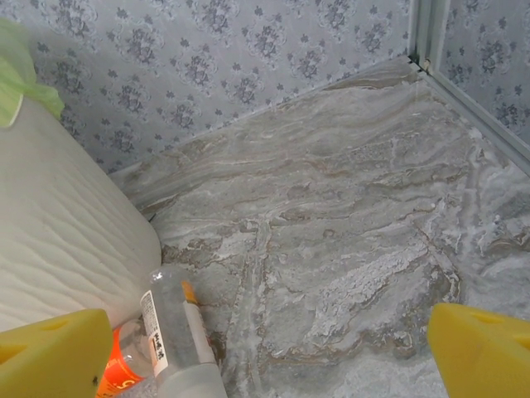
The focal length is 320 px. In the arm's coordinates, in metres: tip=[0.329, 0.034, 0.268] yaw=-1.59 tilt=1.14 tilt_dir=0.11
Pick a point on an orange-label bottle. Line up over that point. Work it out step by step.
Orange-label bottle: at (118, 379)
Where the gripper would land: below the image
Offset right in the image ≈ -0.210 m
Offset up in the image ≈ 0.030 m
Image right, in the arm's axes = (cos(yaw), sin(yaw)) = (cos(-1.59), sin(-1.59)) = (-0.019, -1.000)
Image up, in the arm's axes = (-sin(yaw), cos(yaw)) = (1.000, -0.019)
Move = offset right × image right + offset up × image up = -0.210 × (-0.019, -1.000) + 0.030 × (1.000, -0.019) = (0.034, 0.209) m
New position = tip + move = (0.329, 0.034) + (0.034, 0.209) = (0.363, 0.243) m
Distance to move = √(0.034² + 0.209²) = 0.212 m
Lined up before moving (within 0.02 m)? 0.212 ≥ 0.02, so no
